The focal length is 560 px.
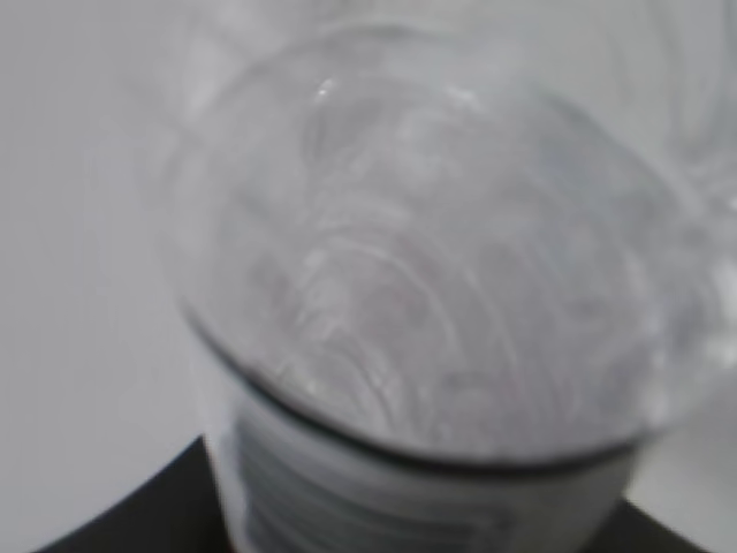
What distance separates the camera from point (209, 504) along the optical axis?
7.4 centimetres

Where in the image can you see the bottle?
[438, 300]

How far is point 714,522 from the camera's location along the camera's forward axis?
9.43 inches

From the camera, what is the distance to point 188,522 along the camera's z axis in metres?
0.07

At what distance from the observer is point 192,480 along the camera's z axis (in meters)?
0.08

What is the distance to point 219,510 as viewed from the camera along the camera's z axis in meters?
0.07

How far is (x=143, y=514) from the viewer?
7.2 centimetres

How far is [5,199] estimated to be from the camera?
0.907 feet
